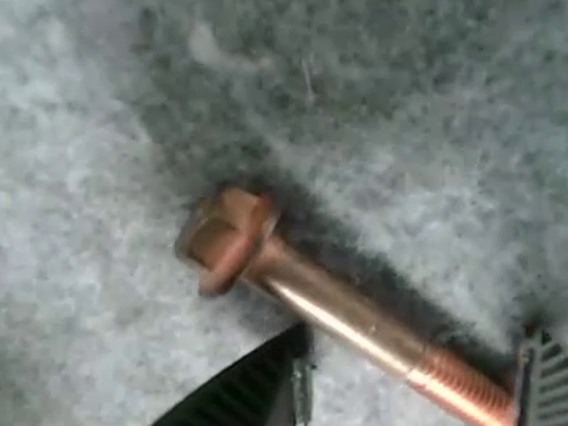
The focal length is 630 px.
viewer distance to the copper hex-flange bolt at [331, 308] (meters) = 0.115
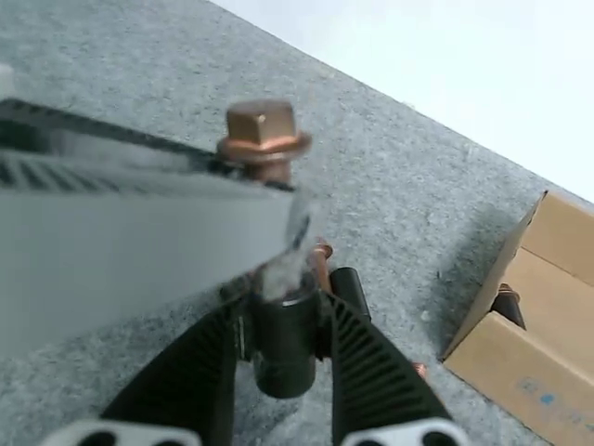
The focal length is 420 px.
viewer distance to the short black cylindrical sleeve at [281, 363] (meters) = 0.108
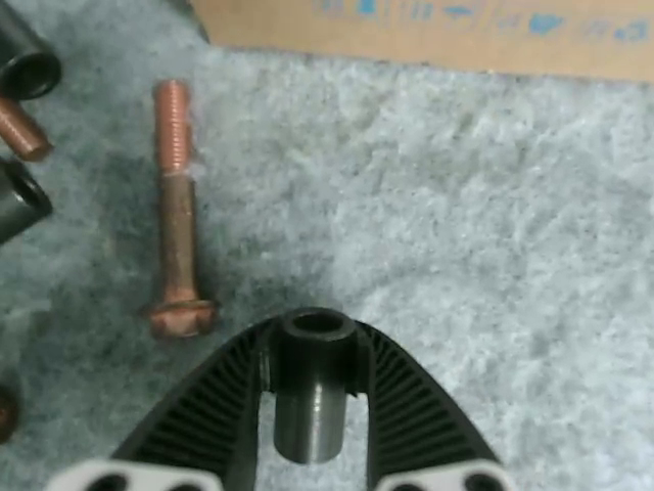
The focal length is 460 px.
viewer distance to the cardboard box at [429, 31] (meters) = 0.122
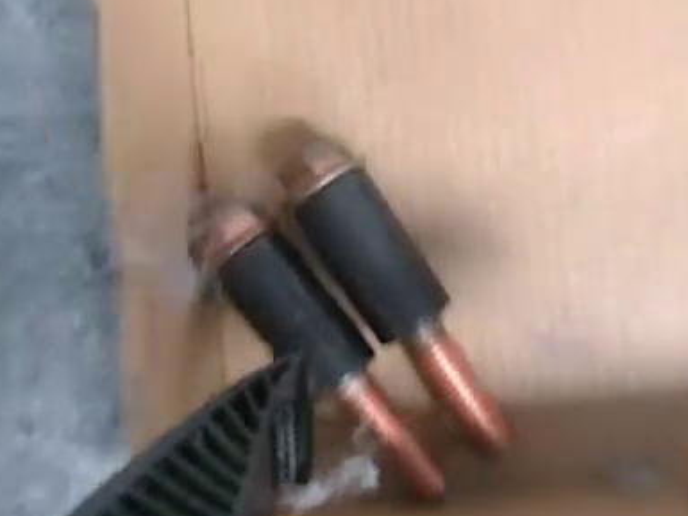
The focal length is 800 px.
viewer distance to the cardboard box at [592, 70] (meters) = 0.170
